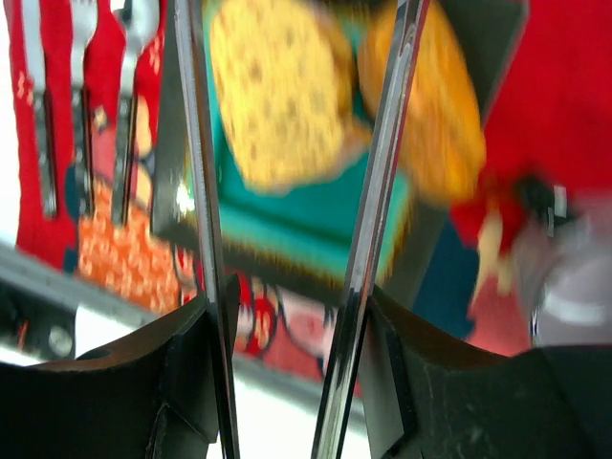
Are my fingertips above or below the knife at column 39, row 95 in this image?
below

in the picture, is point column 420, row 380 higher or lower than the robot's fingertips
lower

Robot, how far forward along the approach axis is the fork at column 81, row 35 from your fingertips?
8.4 inches

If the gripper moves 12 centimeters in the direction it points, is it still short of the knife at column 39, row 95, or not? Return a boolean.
true

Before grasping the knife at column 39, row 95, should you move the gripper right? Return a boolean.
false

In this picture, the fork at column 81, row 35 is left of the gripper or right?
left

